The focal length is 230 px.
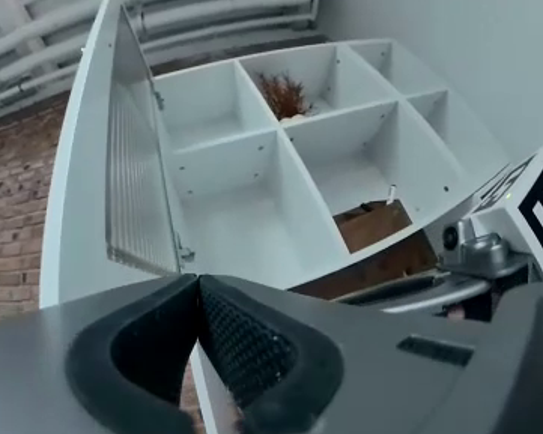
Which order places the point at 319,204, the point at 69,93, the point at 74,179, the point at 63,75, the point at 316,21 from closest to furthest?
the point at 74,179 → the point at 319,204 → the point at 63,75 → the point at 69,93 → the point at 316,21

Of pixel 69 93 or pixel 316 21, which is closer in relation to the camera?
pixel 69 93

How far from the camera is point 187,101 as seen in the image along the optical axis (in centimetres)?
65.7

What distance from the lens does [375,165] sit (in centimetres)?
81.2

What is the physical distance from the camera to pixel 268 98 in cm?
62.1

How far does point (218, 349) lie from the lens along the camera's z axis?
0.321 feet

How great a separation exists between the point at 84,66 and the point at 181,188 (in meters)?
0.460

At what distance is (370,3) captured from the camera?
909 mm

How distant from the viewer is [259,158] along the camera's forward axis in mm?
588

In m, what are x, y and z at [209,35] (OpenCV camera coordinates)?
(-0.285, -1.017, 0.990)

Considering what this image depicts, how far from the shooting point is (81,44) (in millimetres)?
643

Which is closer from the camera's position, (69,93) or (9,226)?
(9,226)

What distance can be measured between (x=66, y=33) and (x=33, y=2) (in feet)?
1.014

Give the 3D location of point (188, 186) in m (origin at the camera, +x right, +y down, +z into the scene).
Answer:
(-0.219, -0.077, 0.584)

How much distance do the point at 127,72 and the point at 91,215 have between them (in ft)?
0.936

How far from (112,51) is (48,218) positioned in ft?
0.858

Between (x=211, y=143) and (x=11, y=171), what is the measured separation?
107.6 centimetres

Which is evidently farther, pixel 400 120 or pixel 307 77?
pixel 307 77

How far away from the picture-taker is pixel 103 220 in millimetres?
128

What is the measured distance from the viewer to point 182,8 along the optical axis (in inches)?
30.15

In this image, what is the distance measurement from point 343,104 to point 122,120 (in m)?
0.836

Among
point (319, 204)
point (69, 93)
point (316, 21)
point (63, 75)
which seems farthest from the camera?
point (316, 21)

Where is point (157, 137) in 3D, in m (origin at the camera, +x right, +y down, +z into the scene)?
(-0.225, -0.158, 0.397)
